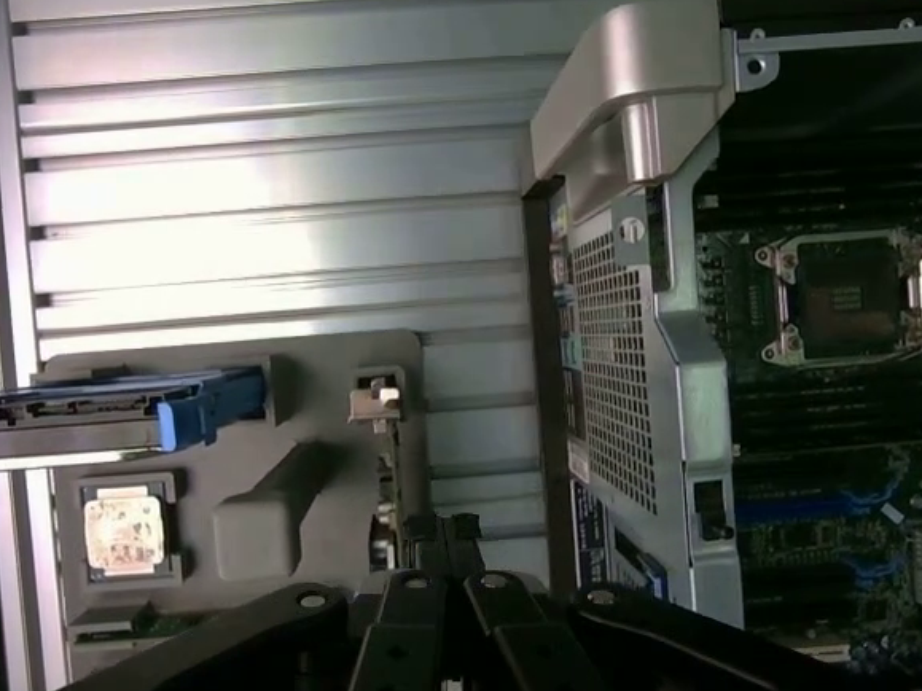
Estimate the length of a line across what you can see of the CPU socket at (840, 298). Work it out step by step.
Real span ≈ 8.2 cm
Edge pixels: (775, 303), (918, 293)
Span in pixels = sqrt((918 - 775)^2 + (303 - 293)^2) = 143 px
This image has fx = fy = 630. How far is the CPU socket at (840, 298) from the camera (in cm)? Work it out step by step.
Depth = focal length * real span / span in pixels = 630 * 8.2 / 143 = 36.1 cm
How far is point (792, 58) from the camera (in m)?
0.208
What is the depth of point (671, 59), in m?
0.201
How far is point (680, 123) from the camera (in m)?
0.204
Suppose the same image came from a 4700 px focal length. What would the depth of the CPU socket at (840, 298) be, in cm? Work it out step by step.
Depth = focal length * real span / span in pixels = 4700 * 8.2 / 143 = 269.5 cm
